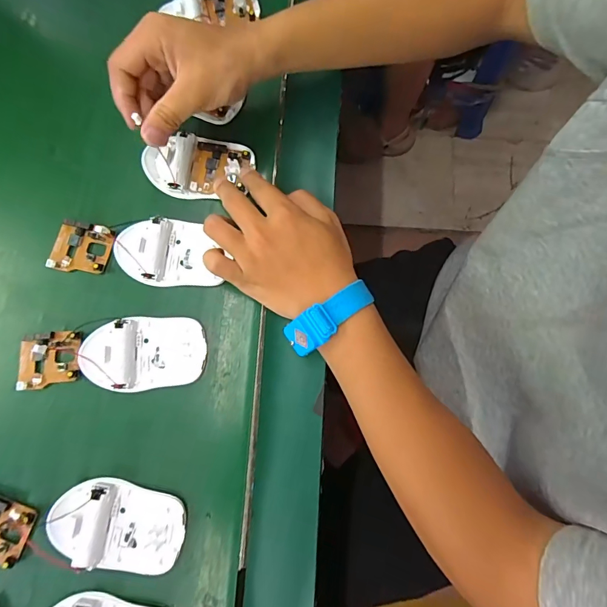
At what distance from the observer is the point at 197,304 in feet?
1.094

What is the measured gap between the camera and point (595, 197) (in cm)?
28.1

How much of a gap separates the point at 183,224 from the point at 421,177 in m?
0.993

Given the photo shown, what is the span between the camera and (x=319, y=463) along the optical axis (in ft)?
1.057

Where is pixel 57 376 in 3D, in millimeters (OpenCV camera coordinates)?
(-201, 57, 328)

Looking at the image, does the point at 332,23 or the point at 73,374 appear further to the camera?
the point at 73,374

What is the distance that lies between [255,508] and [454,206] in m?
1.057

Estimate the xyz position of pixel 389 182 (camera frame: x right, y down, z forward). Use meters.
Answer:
(0.252, -0.363, 1.150)

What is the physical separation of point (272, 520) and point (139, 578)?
102 mm

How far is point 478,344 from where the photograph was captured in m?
0.428

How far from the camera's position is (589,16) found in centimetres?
24.1

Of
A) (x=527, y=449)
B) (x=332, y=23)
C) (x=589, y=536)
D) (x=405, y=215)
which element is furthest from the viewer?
(x=405, y=215)

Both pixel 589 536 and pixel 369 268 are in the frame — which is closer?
pixel 589 536

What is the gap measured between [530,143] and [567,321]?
1.082m

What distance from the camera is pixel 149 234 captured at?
330 mm

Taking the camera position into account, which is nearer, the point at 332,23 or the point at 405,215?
the point at 332,23

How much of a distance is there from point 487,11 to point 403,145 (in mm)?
889

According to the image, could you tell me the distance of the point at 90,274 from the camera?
0.344 meters

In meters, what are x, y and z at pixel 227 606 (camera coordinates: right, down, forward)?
(-0.056, 0.218, 0.307)

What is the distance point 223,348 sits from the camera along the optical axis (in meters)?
0.331

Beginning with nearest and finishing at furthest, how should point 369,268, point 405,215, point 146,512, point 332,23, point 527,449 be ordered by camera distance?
1. point 332,23
2. point 146,512
3. point 527,449
4. point 369,268
5. point 405,215

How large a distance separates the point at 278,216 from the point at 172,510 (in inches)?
9.19

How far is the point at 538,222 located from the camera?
0.330 metres
